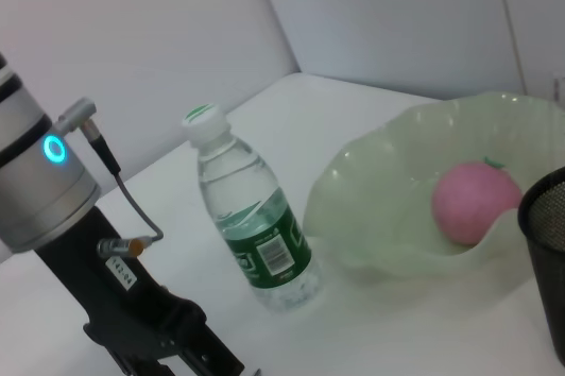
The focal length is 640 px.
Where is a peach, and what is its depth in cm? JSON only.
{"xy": [475, 201], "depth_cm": 46.3}
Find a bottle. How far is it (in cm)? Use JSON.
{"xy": [253, 226], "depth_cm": 48.7}
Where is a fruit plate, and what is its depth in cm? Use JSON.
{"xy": [373, 188], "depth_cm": 57.8}
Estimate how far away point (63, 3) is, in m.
0.796
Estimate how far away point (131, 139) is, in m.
0.896
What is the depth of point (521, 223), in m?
0.343
